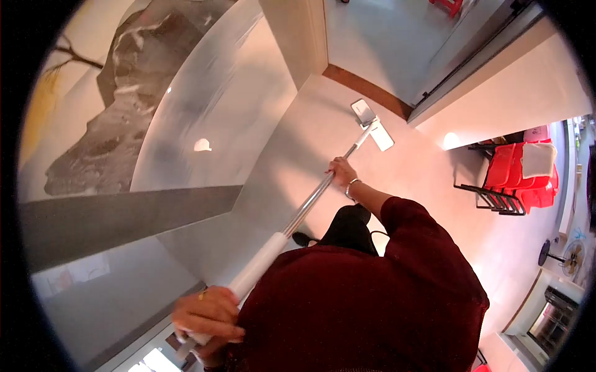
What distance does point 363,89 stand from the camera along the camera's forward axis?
125.7 centimetres

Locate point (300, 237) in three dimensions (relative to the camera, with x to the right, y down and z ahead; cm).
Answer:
(-6.2, 35.1, 133.2)

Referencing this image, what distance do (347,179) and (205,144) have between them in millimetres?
591

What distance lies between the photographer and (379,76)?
1383mm

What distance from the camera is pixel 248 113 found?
87.9 centimetres

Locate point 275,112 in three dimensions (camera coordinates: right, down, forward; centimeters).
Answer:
(-22.2, -49.9, 118.5)

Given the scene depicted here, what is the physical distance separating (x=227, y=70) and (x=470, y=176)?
167.1 cm

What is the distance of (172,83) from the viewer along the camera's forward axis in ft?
1.285

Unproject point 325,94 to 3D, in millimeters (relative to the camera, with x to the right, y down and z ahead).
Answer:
(119, -706, 1319)

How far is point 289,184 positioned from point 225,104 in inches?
35.36

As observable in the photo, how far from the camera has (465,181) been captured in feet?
3.618

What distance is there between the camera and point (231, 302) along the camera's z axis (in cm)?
18.1

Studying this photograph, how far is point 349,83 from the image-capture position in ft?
4.195

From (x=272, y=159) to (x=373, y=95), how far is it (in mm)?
920

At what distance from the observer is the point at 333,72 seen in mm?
1278

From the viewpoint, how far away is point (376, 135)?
1.222 metres
